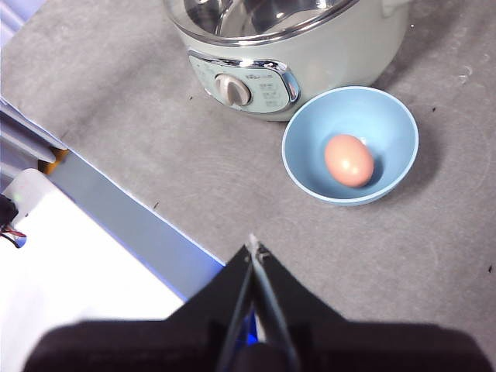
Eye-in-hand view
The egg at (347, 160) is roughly 5.4 centimeters across.
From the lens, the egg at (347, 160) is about 32.9 centimeters away.
